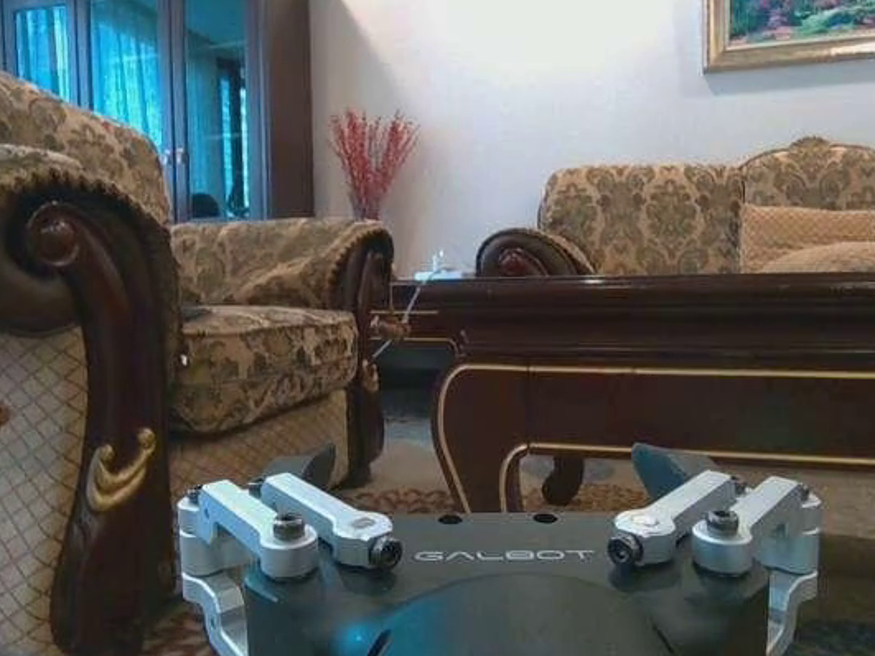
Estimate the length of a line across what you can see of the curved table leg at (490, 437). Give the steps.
Actual size ≈ 10.8 cm
Opposite edges: (434, 437), (523, 437)
Apparent size = 523 − 434 = 89 px
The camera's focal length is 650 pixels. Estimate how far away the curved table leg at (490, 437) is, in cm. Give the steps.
Depth = focal length × actual size ÷ apparent size = 650 × 10.8 ÷ 89 = 78.9 cm
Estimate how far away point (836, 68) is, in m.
2.50
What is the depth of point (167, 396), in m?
0.92
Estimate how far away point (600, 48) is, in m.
2.73
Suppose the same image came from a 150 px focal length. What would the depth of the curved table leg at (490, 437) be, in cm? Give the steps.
Depth = focal length × actual size ÷ apparent size = 150 × 10.8 ÷ 89 = 18.2 cm
